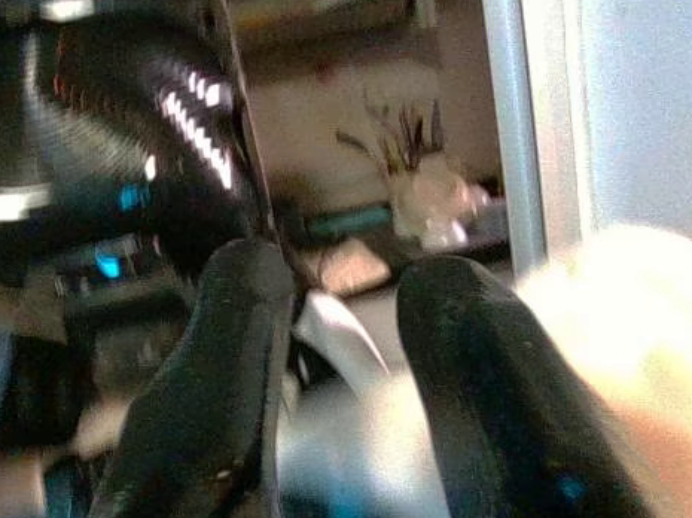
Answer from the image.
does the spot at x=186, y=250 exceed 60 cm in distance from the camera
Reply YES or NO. YES
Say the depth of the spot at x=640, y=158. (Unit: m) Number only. 0.256
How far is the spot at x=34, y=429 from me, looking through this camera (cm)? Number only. 15.4
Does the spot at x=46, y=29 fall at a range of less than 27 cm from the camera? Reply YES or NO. NO
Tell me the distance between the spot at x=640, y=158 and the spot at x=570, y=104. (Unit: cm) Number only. 3.7
